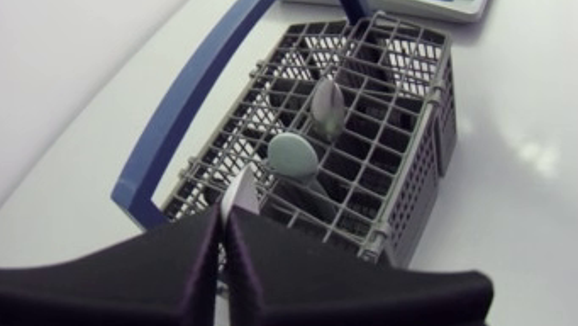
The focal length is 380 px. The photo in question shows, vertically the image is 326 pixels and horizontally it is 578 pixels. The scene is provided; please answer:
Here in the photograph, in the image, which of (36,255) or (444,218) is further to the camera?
(36,255)

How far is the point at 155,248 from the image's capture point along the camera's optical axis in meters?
0.066

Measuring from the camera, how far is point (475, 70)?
1.209ft

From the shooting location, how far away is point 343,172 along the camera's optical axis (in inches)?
9.24

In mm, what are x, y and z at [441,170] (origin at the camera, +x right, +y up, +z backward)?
(128, -9, -305)

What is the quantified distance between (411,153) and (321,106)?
0.198ft

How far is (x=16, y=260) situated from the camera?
0.477 meters

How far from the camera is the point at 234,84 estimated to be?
0.513 metres

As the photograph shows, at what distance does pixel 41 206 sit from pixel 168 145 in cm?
51.3

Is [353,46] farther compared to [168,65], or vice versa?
[168,65]

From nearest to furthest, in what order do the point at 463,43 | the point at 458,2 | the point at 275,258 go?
the point at 275,258 → the point at 463,43 → the point at 458,2

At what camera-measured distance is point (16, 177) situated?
1.965 feet

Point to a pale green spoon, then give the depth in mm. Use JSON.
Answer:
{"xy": [290, 155], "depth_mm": 218}

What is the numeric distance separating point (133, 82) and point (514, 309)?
25.38 inches

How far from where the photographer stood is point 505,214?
28.1 centimetres

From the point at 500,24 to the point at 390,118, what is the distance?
27.5 cm

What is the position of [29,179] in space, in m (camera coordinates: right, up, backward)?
(-0.475, -0.044, -0.596)

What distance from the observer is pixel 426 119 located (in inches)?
8.99

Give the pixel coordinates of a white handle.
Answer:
[239, 189]
